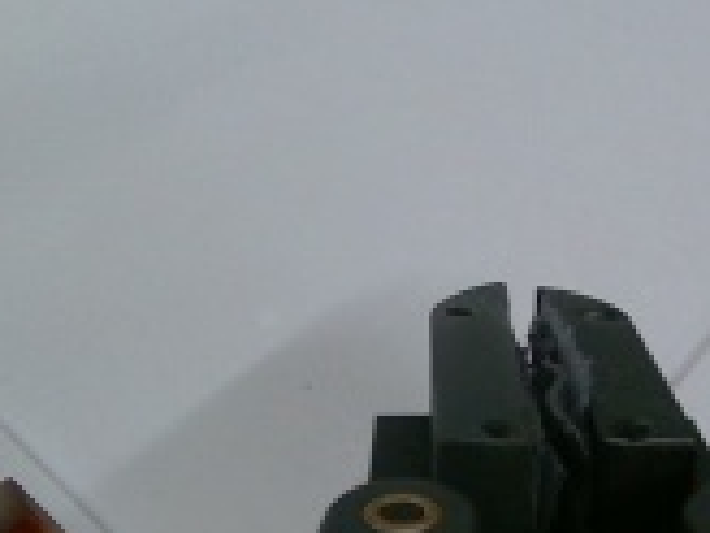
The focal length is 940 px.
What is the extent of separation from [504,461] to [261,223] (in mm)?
58

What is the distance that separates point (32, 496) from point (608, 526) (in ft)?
0.189

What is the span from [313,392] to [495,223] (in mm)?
42

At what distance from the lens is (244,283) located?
0.116 meters

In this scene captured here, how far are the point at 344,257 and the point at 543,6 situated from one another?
6.2cm

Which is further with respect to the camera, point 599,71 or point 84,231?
point 599,71

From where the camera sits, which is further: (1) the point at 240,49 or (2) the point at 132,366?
(1) the point at 240,49

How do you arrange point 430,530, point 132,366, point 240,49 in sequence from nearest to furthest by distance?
1. point 430,530
2. point 132,366
3. point 240,49

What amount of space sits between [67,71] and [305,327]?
0.053 m

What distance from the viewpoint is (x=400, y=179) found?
0.421 feet

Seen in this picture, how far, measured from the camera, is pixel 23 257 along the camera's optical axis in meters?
0.114

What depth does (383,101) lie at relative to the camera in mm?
135

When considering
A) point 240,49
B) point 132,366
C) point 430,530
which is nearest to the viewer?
point 430,530

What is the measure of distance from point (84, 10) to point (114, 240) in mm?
38

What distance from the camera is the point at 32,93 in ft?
0.420

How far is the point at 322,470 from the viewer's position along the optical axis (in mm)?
92

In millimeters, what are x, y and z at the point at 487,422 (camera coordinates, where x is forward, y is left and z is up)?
(77, -11, -13)

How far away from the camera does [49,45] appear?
0.133m

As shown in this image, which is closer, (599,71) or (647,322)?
(647,322)

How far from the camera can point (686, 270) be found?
0.410ft

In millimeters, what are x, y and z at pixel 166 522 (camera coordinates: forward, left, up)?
(94, 19, -26)

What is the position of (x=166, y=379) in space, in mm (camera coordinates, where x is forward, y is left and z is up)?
(108, 21, -13)

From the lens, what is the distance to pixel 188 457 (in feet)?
0.337
